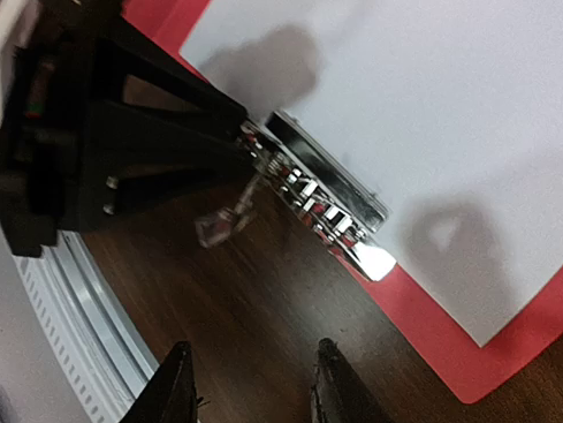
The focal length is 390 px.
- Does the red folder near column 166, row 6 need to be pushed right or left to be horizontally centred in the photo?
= right
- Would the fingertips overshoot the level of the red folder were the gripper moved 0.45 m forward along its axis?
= yes
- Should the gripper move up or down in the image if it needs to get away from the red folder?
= down
